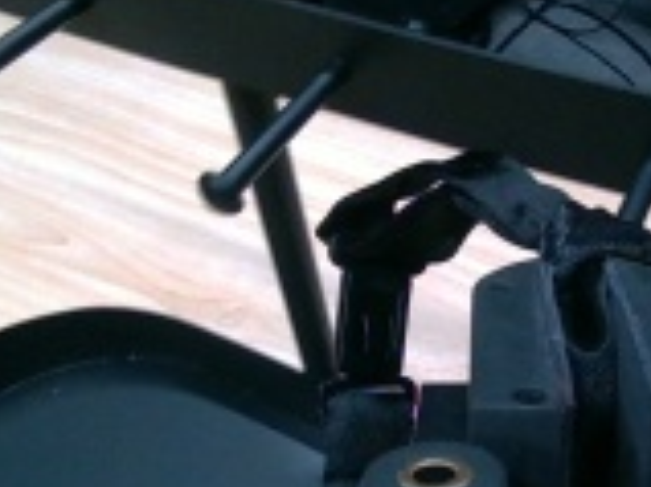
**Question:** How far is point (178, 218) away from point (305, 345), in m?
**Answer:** Just about 0.196 m.

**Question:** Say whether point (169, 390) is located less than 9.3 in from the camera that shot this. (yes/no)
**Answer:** no

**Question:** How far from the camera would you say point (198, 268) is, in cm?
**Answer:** Its depth is about 42.4 cm.

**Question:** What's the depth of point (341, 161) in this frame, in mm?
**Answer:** Around 469 mm.

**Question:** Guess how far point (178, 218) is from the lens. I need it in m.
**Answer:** The depth is 0.453 m.

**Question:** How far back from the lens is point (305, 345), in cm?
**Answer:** Looks like 27.3 cm.

